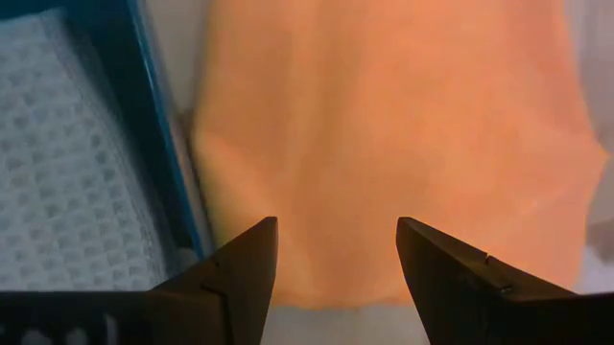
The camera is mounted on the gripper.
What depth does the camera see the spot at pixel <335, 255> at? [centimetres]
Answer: 16.6
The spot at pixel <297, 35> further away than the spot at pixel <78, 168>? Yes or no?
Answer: yes
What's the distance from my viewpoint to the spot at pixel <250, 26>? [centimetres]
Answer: 13.4
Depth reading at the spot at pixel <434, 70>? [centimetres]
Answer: 16.1
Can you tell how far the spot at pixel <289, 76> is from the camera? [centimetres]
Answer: 14.2
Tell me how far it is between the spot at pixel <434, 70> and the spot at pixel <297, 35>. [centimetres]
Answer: 7.4
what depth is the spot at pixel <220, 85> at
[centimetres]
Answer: 13.5
